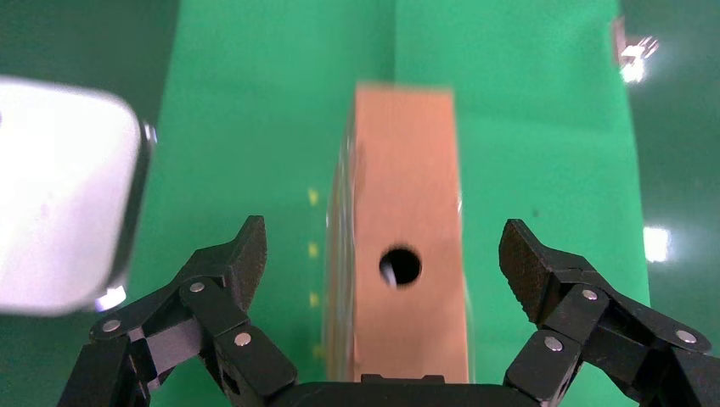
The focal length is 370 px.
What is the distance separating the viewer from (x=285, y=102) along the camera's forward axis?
46.0cm

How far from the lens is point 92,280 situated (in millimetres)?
400

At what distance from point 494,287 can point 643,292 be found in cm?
19.2

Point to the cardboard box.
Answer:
[406,254]

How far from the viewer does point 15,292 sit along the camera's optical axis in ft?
1.287

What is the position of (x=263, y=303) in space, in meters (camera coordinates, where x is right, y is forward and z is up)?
(-0.108, 0.404, -0.106)

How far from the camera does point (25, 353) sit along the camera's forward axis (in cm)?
39.5

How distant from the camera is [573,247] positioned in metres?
0.461

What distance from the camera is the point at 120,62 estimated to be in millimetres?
461

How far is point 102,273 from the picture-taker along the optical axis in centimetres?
40.1

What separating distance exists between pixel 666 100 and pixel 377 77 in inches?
16.37

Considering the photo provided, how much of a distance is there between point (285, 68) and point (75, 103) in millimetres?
255

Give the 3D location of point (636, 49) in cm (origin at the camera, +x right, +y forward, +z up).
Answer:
(39.8, 53.3, 23.0)

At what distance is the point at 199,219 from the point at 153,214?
2.07 inches

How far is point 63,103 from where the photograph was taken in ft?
1.449
